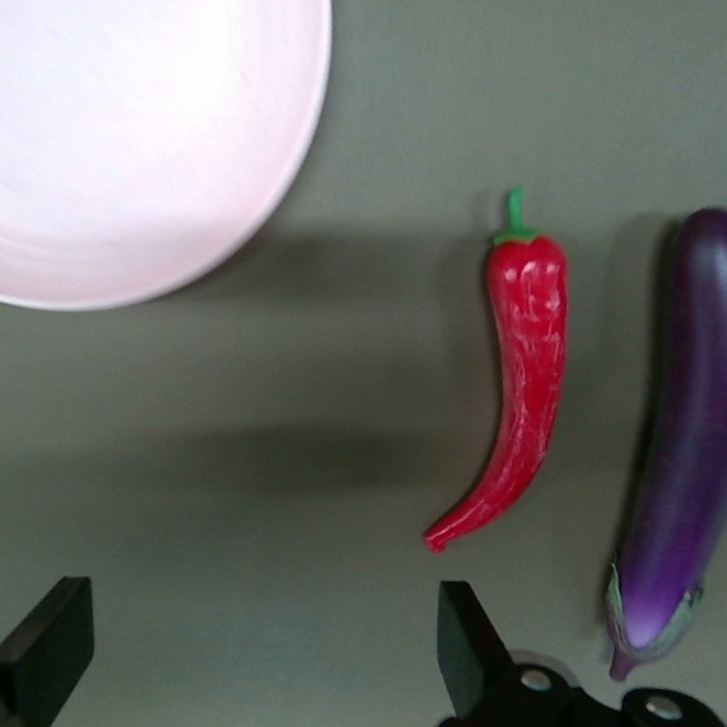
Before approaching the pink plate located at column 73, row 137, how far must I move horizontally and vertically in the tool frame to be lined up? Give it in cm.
7.8 cm left, 14.6 cm up
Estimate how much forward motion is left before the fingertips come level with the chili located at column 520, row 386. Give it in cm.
Approximately 9.5 cm
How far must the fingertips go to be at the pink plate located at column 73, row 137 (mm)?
Approximately 180 mm
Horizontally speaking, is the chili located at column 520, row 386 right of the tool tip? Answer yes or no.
Yes
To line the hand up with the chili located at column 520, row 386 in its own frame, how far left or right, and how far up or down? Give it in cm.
10.4 cm right, 4.7 cm up
